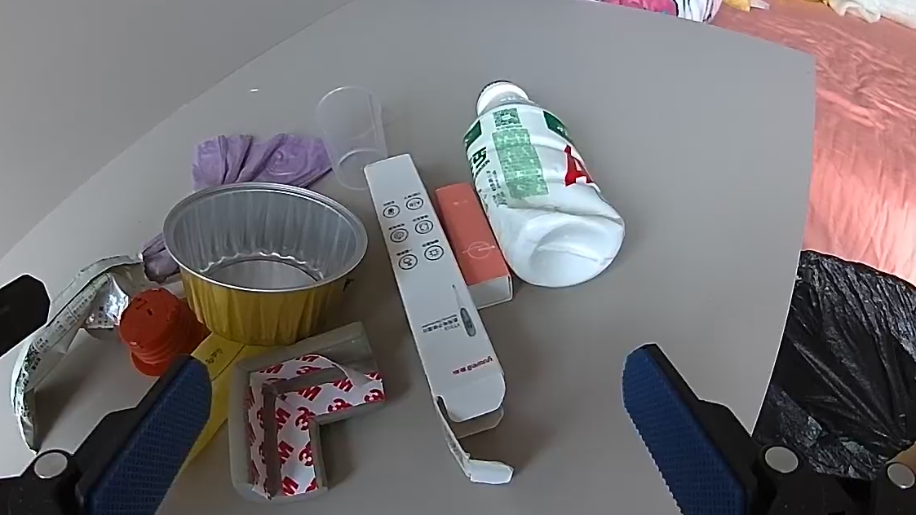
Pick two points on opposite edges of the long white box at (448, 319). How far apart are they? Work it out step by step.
Actual size ≈ 2.7 cm
Opposite edges: (411, 332), (478, 310)
Size in pixels = √((478 - 411)² + (332 - 310)²) = 71 px
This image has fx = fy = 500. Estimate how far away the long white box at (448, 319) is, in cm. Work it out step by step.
Distance from the camera = focal length · actual size / size in pixels = 500 · 2.7 / 71 = 19.0 cm
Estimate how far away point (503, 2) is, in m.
0.47
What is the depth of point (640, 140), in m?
0.28
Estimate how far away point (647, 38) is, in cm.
37.1
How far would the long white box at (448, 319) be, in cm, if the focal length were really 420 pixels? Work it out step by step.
Distance from the camera = focal length · actual size / size in pixels = 420 · 2.7 / 71 = 16.0 cm
